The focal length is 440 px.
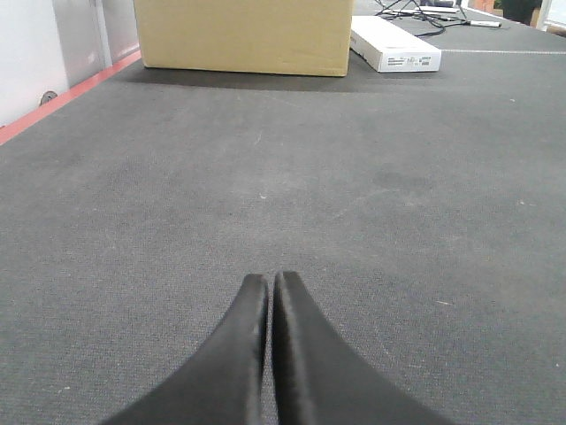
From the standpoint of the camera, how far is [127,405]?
0.260 meters

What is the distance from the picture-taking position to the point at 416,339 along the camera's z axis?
0.307m

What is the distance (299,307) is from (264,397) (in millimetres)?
195

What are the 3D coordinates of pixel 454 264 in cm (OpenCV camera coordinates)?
(15.6, 6.1, 38.1)

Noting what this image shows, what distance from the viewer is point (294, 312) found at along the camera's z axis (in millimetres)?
93

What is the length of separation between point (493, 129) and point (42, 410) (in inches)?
26.38

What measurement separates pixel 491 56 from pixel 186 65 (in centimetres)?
78.7

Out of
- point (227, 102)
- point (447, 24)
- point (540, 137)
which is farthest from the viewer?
point (447, 24)

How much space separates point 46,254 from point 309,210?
25.0 centimetres

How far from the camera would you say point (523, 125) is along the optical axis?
69.9 cm

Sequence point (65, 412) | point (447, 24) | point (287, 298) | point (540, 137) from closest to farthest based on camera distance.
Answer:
point (287, 298), point (65, 412), point (540, 137), point (447, 24)

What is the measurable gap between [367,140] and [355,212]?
211 mm

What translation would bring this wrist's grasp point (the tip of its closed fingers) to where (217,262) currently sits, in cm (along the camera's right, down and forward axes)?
(-4.9, 3.0, 25.8)

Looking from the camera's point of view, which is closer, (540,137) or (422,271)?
(422,271)

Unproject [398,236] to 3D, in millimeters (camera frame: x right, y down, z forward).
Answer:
(119, 41, 417)

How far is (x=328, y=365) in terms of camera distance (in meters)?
0.075

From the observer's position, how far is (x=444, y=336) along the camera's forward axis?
310 mm

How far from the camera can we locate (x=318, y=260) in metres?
0.383

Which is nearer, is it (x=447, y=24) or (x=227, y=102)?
(x=227, y=102)

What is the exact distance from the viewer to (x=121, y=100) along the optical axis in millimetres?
792

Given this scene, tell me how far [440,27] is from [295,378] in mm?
1728

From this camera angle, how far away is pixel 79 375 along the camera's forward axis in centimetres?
27.8

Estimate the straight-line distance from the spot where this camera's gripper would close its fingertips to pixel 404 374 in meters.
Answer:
0.201

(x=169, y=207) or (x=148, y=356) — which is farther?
(x=169, y=207)

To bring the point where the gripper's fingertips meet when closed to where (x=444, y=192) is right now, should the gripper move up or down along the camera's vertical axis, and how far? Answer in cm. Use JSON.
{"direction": "up", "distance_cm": 3.1}

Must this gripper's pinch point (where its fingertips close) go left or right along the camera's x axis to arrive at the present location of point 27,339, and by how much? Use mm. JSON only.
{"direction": "left", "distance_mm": 168}

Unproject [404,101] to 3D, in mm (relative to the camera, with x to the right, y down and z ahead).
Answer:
(240, -169, 807)
